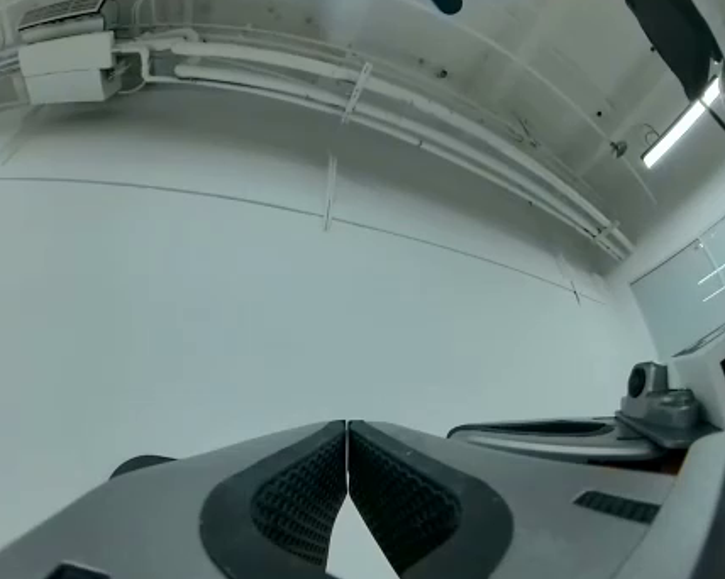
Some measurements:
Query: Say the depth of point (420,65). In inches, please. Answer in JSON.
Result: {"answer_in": 29.5}
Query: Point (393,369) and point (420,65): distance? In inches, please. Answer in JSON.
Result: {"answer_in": 39.8}
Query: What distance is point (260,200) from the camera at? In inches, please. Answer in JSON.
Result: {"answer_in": 21.2}
